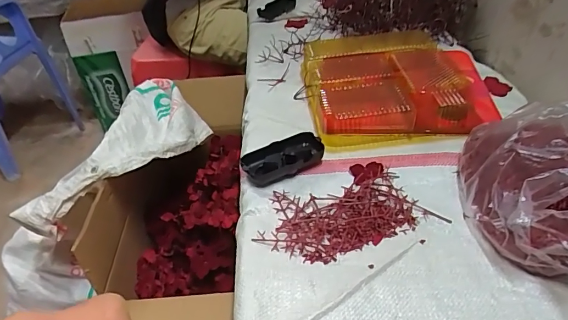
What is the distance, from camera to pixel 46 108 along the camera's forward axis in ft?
5.937

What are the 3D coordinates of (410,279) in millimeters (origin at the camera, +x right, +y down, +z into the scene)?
(125, 119, 398)

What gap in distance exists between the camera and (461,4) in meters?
0.836

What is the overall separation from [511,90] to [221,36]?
71.5 cm

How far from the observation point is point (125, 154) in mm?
717

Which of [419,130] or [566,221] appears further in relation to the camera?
[419,130]

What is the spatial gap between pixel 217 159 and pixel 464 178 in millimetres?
605

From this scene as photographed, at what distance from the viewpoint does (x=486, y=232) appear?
1.348 ft

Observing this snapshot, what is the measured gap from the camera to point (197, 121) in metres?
0.918

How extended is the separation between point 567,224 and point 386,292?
0.569 feet

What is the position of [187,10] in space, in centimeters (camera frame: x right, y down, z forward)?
(-24.9, -38.4, 103.1)

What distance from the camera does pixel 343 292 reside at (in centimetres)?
38.2

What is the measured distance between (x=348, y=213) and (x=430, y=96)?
0.228m

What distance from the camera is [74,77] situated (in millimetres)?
1862

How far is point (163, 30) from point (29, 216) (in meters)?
0.627

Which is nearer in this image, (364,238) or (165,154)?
(364,238)

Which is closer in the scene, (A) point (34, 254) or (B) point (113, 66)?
(A) point (34, 254)

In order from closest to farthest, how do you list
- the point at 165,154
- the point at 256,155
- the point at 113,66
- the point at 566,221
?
the point at 566,221, the point at 256,155, the point at 165,154, the point at 113,66

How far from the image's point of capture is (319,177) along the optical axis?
52.1cm

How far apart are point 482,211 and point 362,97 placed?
256 mm

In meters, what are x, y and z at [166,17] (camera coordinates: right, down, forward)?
(-0.315, -0.381, 1.075)

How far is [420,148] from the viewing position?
554mm

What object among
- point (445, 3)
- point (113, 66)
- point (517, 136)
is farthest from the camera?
point (113, 66)
